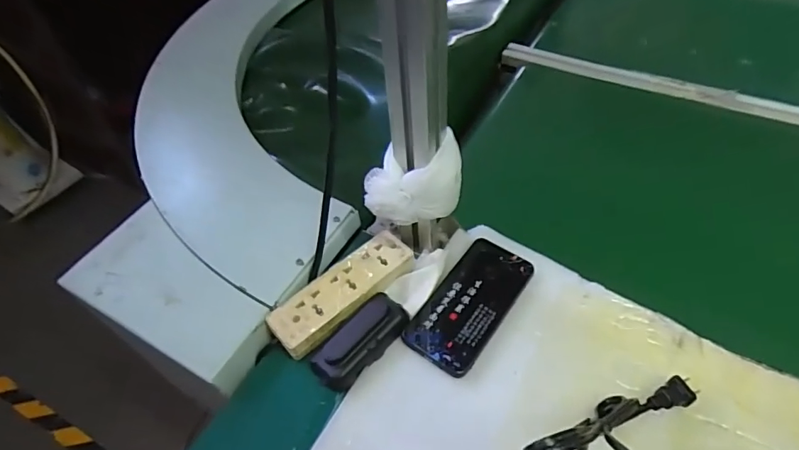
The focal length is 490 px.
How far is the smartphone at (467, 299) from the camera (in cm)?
51.4
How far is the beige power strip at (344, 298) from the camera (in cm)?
52.8
